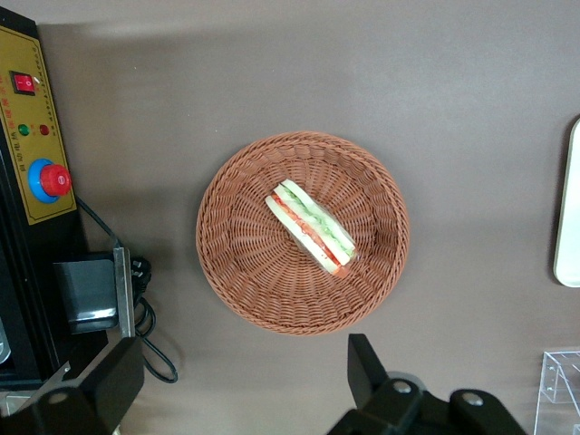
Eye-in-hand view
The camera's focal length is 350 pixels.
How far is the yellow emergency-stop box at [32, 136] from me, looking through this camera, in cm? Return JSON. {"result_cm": 44}
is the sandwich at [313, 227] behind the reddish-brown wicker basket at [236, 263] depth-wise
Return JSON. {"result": false}
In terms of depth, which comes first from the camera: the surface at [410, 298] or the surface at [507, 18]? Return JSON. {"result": "surface at [507, 18]"}
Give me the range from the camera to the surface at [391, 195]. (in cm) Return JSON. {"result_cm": 46}
